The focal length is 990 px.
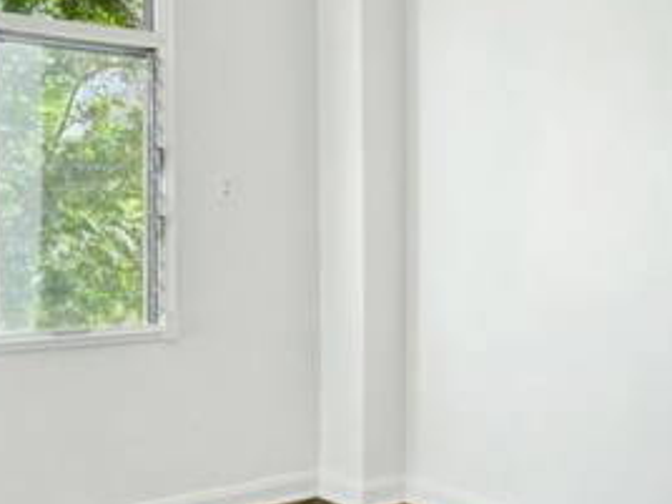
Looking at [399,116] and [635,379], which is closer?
[635,379]

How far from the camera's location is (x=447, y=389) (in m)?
4.18

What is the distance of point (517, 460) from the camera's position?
152 inches

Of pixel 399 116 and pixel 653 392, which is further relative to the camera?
pixel 399 116

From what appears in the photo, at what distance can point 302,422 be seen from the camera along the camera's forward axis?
4378 millimetres

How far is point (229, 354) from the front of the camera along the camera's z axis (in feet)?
13.6

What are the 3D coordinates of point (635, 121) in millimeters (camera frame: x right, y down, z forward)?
(1018, -446, 3428)

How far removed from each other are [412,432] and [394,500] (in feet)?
0.98

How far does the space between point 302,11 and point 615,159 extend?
1581mm

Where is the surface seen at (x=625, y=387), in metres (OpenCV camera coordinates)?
(0.99, 0.47, 3.48)

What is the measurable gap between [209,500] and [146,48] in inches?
72.9

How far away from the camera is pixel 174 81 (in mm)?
3925

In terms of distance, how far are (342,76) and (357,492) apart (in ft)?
5.85

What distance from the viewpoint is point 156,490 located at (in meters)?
3.93

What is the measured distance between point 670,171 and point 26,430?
96.2 inches

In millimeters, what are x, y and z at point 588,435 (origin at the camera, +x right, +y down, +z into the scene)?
(897, 656, 3606)

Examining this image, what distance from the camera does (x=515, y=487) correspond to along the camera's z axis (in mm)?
3873

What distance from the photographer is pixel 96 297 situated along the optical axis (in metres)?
3.79

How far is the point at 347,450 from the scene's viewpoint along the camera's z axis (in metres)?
4.30

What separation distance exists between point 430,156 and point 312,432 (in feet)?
4.35
